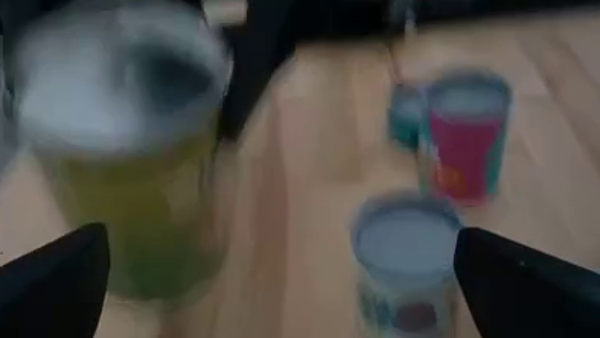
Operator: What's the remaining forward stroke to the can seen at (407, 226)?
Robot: 152 millimeters.
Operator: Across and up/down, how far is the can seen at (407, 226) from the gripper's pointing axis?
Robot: Right by 77 millimeters, down by 70 millimeters.
